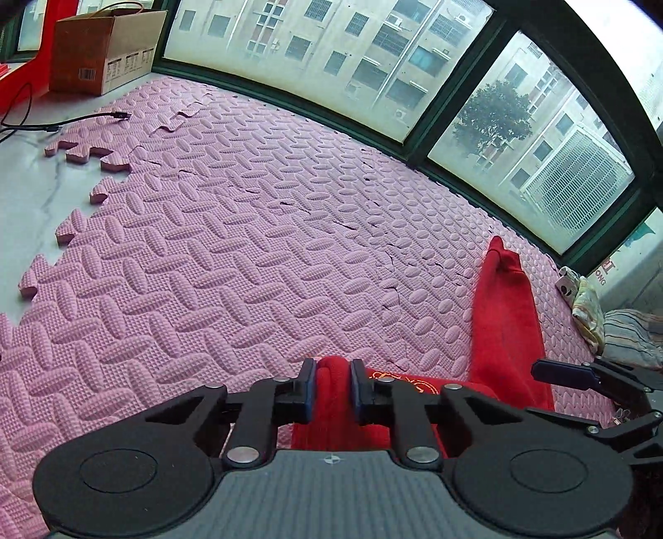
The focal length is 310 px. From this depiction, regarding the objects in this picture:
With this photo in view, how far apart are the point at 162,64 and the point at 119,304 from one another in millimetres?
581

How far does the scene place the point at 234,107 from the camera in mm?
411

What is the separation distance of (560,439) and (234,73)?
0.682 meters

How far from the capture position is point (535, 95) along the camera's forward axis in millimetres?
445

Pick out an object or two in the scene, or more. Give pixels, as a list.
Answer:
- red garment [331, 372]

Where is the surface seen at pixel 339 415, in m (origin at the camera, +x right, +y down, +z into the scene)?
(0.003, 0.061, 0.145)

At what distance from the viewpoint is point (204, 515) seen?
0.132 ft

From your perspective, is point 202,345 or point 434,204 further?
point 434,204

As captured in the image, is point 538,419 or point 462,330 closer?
point 538,419

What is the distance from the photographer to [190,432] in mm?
64

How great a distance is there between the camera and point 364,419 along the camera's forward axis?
0.329 feet

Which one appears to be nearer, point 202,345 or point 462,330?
point 202,345

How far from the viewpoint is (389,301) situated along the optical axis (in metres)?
0.279

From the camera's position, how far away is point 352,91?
510mm

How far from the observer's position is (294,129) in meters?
0.434

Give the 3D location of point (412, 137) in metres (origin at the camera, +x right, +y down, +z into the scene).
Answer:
(0.160, -0.315, 0.556)

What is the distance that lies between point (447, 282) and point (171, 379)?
30.6 centimetres

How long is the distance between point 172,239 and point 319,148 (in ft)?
0.949
